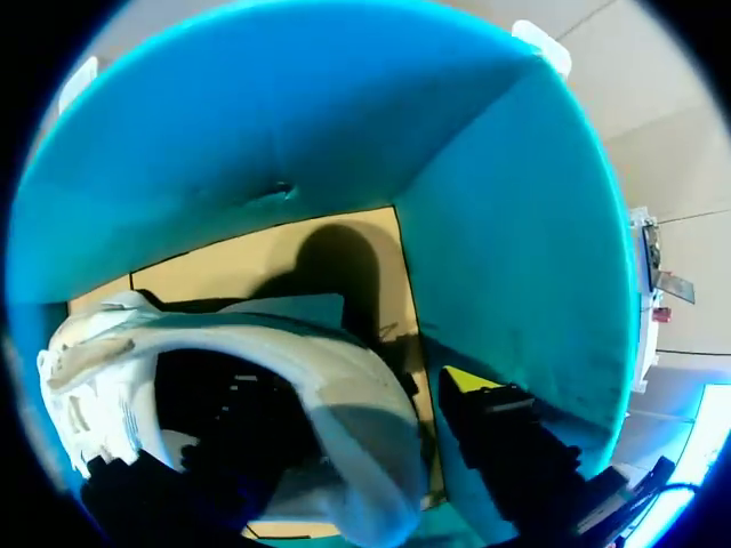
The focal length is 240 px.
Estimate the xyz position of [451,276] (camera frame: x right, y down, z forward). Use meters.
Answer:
(0.033, -0.002, 0.111)

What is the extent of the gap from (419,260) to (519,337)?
0.256 ft

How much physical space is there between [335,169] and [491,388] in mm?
106

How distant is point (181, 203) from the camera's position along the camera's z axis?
0.229ft

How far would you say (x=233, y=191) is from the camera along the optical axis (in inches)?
3.16

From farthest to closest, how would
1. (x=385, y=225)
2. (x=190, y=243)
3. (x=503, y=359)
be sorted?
(x=385, y=225) > (x=190, y=243) > (x=503, y=359)

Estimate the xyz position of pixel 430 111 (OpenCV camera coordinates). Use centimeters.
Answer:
(1.5, -5.4, 6.2)

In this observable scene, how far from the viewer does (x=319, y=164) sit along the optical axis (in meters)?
0.084

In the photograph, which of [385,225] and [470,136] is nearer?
[470,136]

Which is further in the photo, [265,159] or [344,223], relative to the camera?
[344,223]

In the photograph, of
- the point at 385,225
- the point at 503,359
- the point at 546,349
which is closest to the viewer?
the point at 546,349

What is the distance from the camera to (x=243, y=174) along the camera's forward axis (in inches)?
2.82

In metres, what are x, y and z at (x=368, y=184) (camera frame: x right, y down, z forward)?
(-0.007, -0.049, 0.115)

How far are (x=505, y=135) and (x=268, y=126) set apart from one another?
71 millimetres

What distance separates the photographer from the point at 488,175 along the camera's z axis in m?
0.072

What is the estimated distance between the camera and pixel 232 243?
0.435ft

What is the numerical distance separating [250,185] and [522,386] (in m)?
0.133

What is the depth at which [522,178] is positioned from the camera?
0.058m

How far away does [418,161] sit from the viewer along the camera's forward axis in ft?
0.324

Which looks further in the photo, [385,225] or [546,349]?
[385,225]

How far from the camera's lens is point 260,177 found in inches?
3.09

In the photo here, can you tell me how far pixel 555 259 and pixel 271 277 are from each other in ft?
0.475

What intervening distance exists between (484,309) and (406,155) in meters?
0.072
